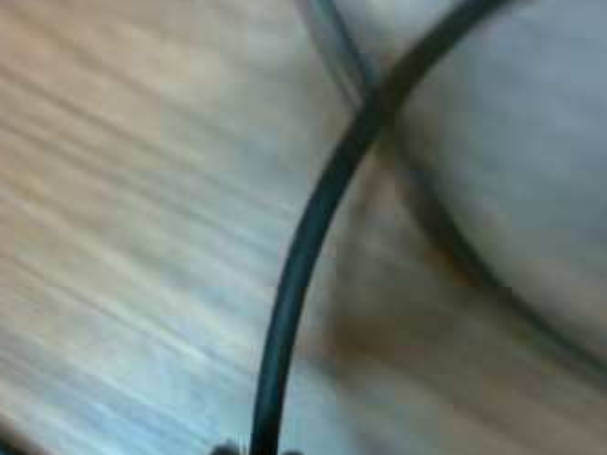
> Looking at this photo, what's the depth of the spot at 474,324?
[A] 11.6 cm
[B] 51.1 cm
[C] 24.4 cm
A
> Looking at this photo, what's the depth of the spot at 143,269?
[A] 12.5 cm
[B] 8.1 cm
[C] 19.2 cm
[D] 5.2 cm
A
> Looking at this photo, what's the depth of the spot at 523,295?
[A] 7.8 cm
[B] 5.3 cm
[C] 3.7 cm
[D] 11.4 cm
D
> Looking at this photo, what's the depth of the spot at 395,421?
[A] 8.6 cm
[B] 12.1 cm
B
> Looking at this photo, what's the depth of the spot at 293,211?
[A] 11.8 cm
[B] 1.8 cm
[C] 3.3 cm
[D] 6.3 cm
A
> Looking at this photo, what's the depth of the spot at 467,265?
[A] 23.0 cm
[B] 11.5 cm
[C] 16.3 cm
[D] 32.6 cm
B
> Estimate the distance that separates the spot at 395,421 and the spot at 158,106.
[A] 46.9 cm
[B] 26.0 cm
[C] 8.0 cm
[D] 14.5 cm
C
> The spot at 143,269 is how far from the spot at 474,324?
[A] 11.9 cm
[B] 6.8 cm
B
